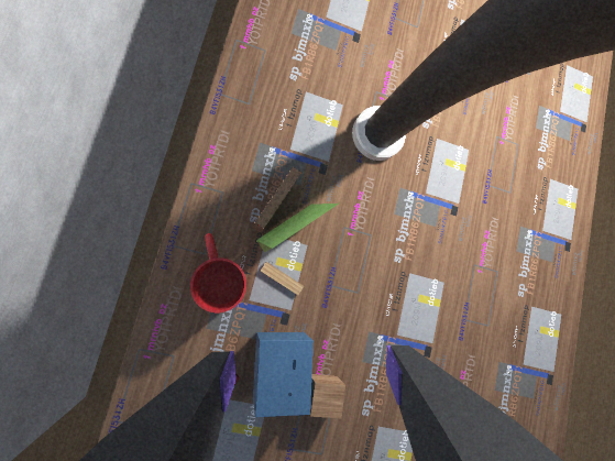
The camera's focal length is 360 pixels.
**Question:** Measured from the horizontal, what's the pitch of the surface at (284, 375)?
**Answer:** 0°.

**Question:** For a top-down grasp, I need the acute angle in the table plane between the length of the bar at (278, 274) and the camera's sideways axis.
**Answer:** 33°.

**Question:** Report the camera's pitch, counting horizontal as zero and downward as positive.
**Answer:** 77°.

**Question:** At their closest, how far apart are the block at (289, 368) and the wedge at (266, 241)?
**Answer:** 12.0 centimeters.

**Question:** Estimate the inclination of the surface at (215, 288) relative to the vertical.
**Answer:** 90°.

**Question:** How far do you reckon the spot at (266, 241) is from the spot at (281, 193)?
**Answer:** 7.2 centimeters.

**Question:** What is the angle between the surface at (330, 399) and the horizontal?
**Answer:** 0°.

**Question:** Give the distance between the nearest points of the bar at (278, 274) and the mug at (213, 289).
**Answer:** 2.5 centimeters.

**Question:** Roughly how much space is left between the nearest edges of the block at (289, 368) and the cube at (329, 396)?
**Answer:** 0.7 centimeters.

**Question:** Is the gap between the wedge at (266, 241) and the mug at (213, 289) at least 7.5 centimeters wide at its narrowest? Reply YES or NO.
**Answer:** NO.

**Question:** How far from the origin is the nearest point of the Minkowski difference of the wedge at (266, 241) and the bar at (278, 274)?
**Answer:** 1.4 centimeters.

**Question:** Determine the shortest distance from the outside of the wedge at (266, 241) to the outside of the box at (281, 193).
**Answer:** 0.5 centimeters.

